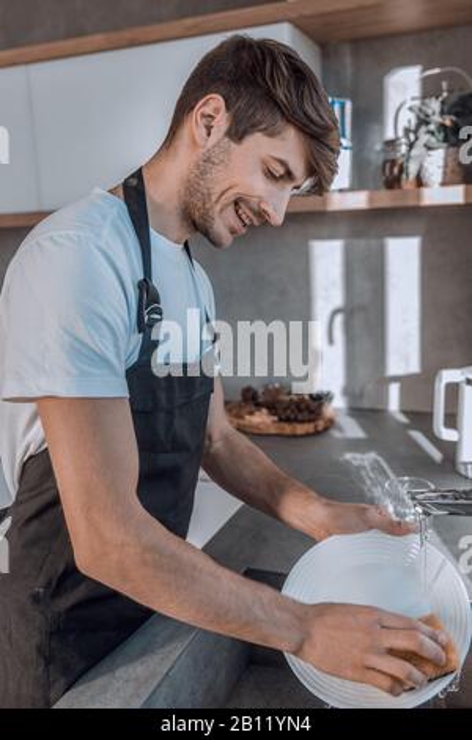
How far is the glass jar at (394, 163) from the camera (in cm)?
155.3
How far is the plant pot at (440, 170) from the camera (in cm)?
148.1
